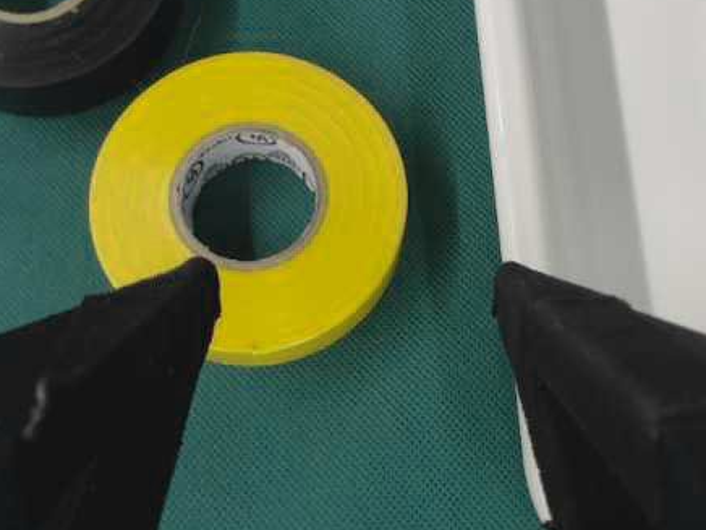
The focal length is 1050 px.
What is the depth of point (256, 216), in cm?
26.2
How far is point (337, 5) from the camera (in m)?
0.278
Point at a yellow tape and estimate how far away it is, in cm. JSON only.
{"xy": [229, 109], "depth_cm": 24.9}
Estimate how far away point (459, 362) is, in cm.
25.1
